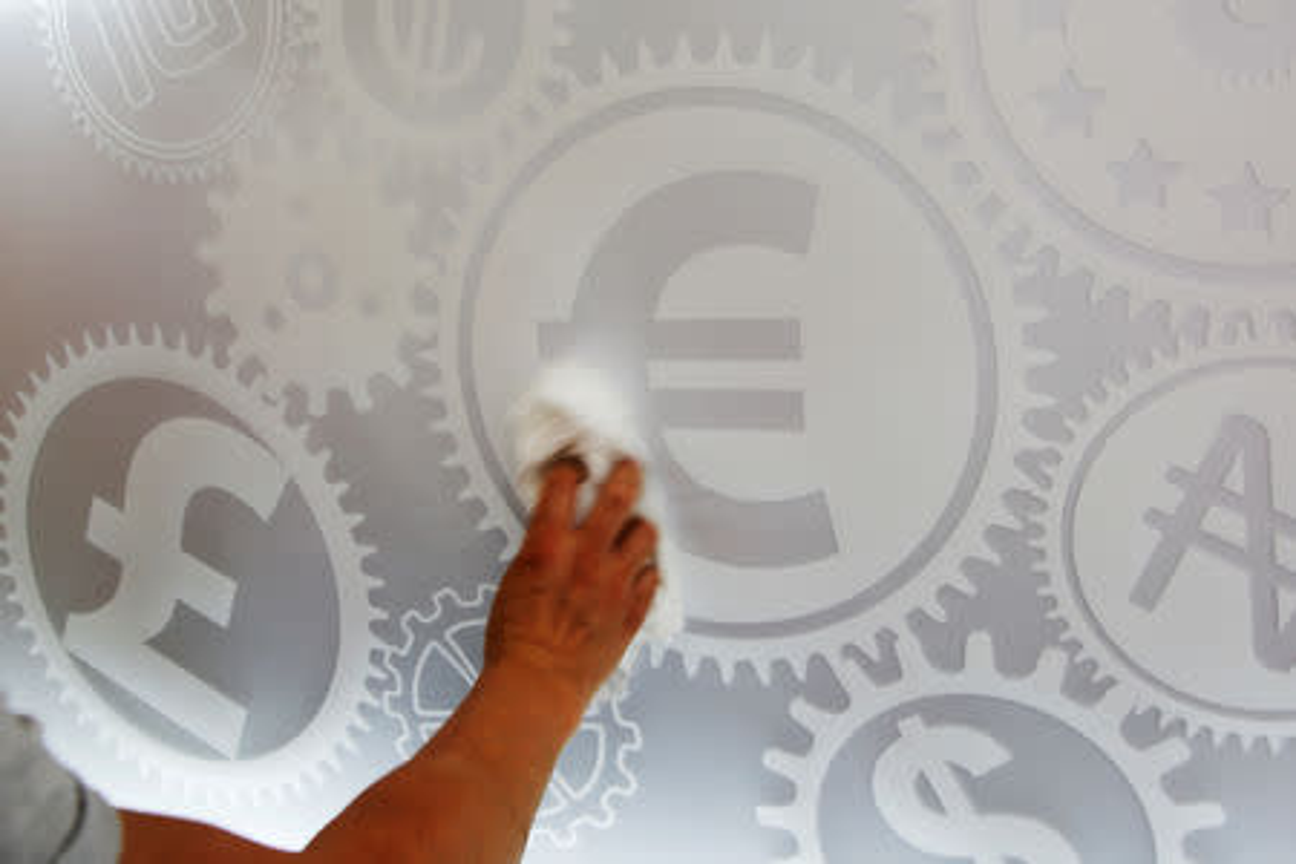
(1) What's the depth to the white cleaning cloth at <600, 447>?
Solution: 92.0 centimeters
